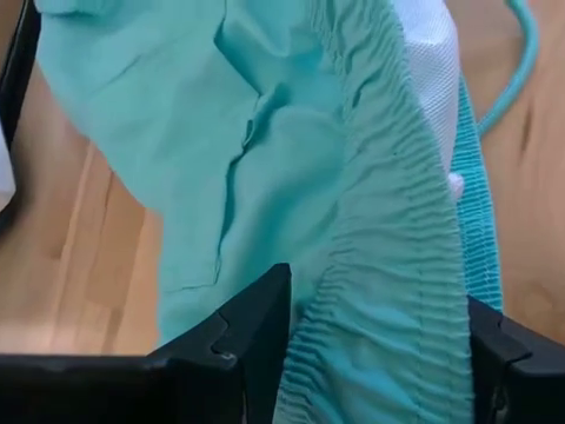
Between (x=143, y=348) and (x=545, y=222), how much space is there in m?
0.234

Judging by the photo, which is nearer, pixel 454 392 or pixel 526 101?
pixel 454 392

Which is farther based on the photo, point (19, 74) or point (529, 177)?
point (19, 74)

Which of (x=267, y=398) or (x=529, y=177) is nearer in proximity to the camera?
(x=267, y=398)

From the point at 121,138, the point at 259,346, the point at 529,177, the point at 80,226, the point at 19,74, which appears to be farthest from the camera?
the point at 19,74

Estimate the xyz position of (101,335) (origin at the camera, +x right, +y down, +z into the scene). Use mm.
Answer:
(-126, 86, 269)

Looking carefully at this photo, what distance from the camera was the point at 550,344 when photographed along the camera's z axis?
0.197 feet

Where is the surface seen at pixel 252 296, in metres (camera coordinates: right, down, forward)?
(-0.006, 0.018, 0.082)

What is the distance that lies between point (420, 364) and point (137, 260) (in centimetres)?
23.0

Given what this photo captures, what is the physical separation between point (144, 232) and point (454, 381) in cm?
24.0

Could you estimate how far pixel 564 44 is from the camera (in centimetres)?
16.0

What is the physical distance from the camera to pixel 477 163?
14.1 cm

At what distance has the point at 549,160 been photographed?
153 millimetres

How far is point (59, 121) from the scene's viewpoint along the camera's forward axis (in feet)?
1.210

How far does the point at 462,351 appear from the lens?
67 mm

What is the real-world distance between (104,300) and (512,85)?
28.3 cm

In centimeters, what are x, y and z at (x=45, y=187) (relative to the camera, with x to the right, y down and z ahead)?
(-21.5, -2.2, 35.4)

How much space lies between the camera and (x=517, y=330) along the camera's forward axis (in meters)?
0.065

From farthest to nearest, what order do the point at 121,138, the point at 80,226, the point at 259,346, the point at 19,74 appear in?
the point at 19,74 → the point at 80,226 → the point at 121,138 → the point at 259,346

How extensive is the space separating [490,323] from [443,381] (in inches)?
0.62

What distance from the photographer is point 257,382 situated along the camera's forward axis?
6.7 cm

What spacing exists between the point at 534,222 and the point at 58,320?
0.324 meters

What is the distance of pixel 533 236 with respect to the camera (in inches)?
5.92
